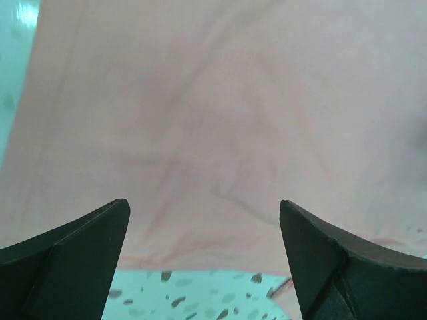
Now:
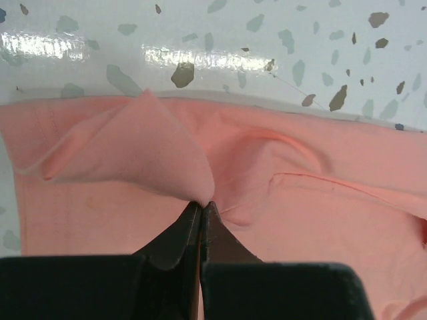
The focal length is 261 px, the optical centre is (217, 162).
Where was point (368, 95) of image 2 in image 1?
out of view
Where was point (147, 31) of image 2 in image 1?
out of view
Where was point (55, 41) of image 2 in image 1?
out of view
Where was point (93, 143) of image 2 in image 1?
out of view
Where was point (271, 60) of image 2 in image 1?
out of view
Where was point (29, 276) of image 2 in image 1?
on the gripper
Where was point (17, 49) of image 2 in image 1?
out of view
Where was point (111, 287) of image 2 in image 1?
on the gripper
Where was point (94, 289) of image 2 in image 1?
on the gripper
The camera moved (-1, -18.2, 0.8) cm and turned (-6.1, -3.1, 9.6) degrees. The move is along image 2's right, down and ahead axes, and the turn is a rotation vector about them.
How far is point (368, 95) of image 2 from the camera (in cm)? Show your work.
Same point in image 1: out of view, so can't triangulate
Depth by eye ≈ 23.9 cm
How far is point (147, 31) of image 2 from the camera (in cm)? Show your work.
Same point in image 1: out of view, so can't triangulate
Depth by eye ≈ 16.3 cm
